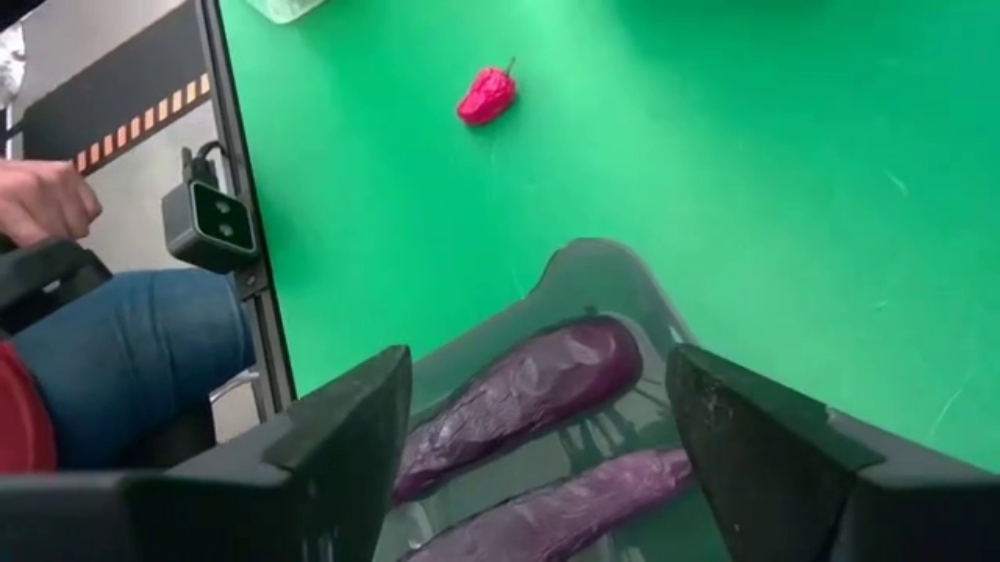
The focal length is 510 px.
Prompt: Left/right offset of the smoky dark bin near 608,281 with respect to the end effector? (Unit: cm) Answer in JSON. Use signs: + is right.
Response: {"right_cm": 3}

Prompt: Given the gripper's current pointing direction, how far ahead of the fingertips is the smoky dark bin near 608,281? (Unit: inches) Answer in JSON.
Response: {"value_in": 4}

